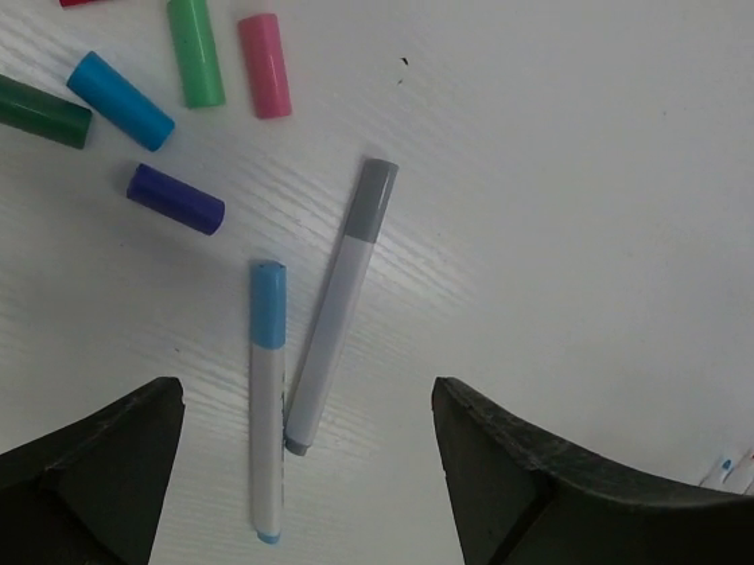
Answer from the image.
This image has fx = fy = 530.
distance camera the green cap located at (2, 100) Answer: Looks like 5.6in.
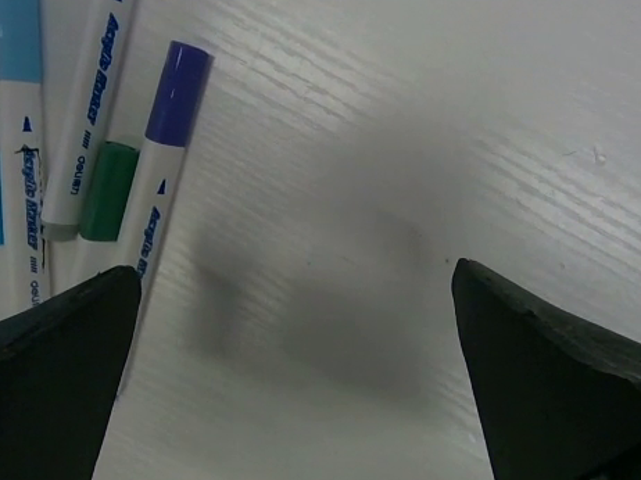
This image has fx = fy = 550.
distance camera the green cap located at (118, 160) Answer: Looks like 6.6in.
